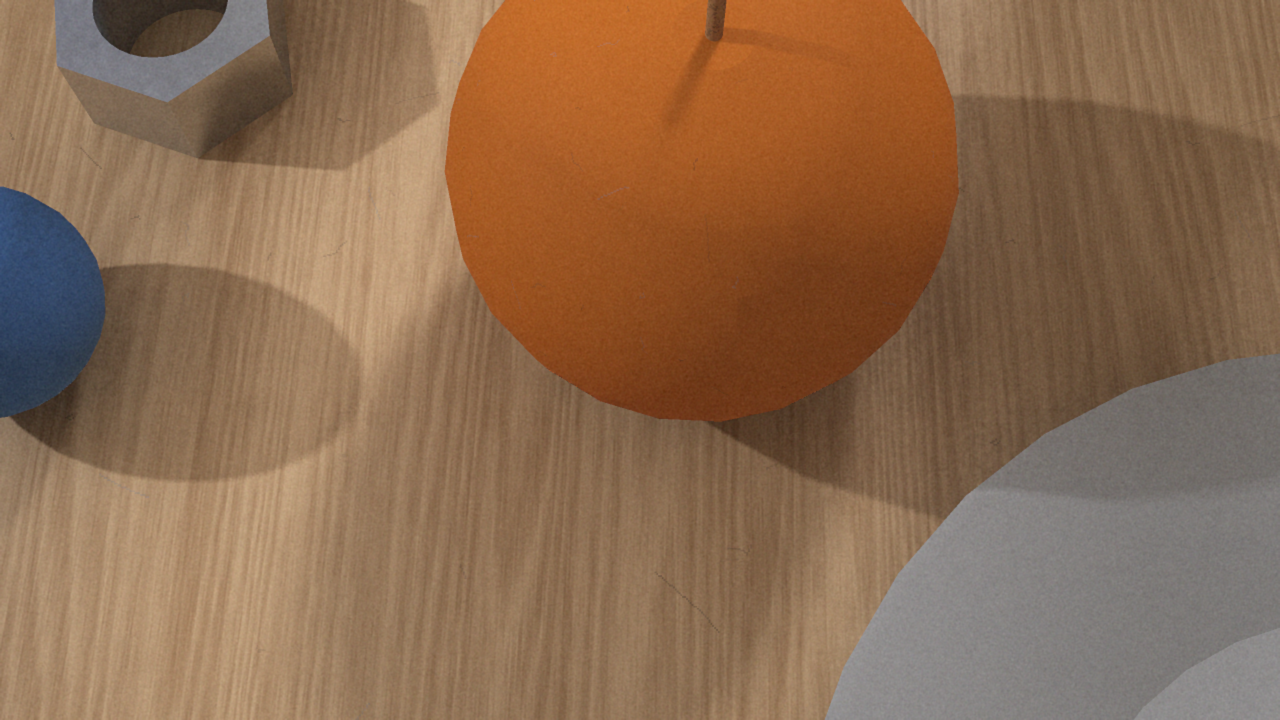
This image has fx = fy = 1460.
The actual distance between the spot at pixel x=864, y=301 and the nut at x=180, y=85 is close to 13.3cm.
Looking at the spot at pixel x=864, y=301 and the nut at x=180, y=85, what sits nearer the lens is the spot at pixel x=864, y=301.
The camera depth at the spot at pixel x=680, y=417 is 23.4cm.
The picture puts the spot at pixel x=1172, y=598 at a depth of 24.3cm.
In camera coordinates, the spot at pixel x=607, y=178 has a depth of 20.1cm.
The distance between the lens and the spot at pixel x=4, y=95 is 28.6cm.
